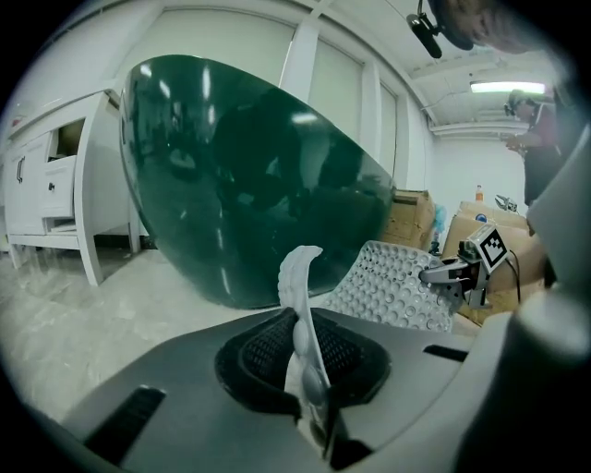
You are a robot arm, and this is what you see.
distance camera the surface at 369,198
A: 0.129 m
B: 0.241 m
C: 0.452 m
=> C
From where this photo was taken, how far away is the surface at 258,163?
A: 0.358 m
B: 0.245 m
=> B
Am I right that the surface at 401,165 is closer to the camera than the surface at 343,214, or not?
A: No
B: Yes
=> A
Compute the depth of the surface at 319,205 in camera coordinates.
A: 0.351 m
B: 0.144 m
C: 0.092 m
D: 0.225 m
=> A
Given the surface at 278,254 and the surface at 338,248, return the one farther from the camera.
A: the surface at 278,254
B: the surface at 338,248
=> B
